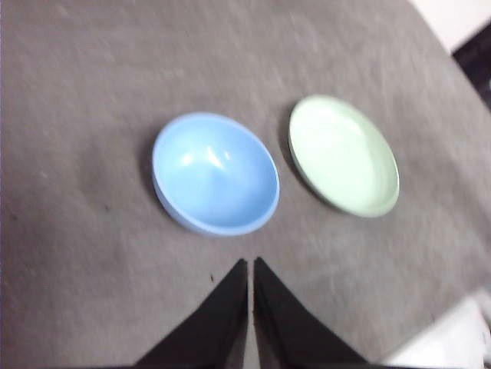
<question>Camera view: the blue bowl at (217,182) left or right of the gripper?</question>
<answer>Left.</answer>
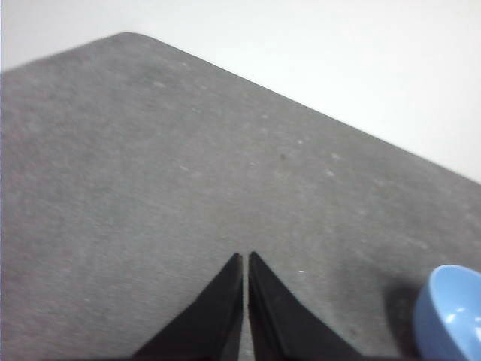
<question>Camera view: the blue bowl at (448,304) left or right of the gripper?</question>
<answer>Right.</answer>
